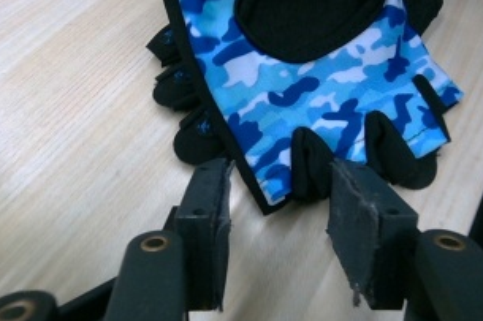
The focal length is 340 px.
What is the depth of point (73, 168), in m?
0.126
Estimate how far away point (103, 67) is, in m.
0.151
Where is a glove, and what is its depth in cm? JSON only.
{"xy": [319, 84], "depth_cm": 12.4}
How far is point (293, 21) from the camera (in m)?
0.132
